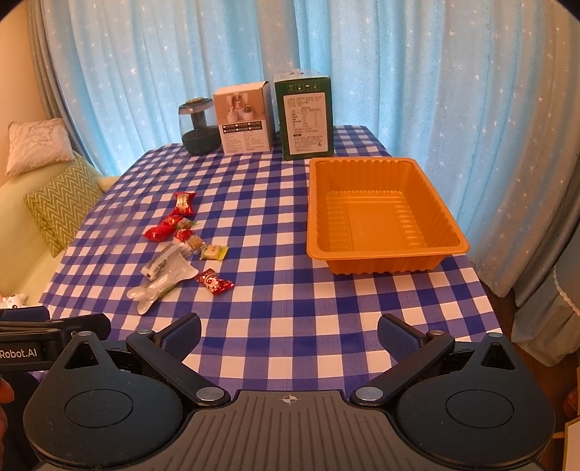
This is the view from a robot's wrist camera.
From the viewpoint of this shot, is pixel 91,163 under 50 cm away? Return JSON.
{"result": false}
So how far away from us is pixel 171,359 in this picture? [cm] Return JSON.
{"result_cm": 6.9}
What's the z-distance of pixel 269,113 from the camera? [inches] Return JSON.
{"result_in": 27.0}
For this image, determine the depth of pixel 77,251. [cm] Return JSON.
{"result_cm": 47.8}
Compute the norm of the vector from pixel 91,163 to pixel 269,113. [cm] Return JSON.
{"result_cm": 128.6}
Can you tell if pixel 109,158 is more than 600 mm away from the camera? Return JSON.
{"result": true}
